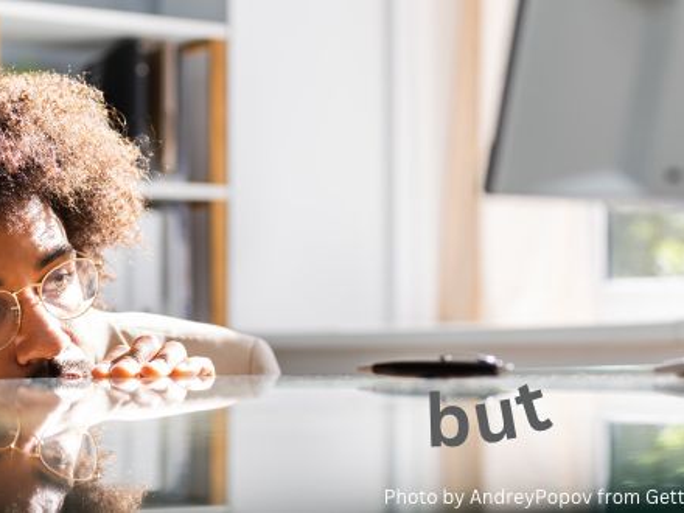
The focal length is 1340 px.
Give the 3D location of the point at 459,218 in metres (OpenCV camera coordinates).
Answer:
(0.30, -0.10, 3.42)

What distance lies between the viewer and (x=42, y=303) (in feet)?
4.15

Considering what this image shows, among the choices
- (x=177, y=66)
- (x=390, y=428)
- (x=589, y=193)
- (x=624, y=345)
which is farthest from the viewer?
(x=177, y=66)

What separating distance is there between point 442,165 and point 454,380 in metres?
2.81

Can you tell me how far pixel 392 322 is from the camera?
3.43m

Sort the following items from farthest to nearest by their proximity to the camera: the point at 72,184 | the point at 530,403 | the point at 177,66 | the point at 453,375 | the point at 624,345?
1. the point at 177,66
2. the point at 624,345
3. the point at 72,184
4. the point at 453,375
5. the point at 530,403

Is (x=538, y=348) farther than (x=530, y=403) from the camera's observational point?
Yes

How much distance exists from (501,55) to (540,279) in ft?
1.81

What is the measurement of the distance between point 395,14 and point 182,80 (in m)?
0.67

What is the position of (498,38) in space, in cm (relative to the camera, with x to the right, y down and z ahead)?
(38, -53, 328)

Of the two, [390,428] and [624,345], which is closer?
[390,428]

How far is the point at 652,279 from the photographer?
3331 mm

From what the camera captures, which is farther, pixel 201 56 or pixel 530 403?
pixel 201 56

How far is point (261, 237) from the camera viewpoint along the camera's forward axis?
10.6ft

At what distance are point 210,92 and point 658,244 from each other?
116 cm

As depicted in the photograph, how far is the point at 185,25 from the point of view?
301cm

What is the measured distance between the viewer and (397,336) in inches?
96.8

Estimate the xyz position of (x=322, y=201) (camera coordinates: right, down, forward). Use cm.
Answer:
(-5, -14, 335)

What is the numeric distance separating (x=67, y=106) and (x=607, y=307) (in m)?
1.99

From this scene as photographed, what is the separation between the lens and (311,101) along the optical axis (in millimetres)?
3342

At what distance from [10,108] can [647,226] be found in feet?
7.22

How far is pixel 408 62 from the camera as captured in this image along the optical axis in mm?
3423

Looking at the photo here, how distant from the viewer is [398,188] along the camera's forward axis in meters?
3.42
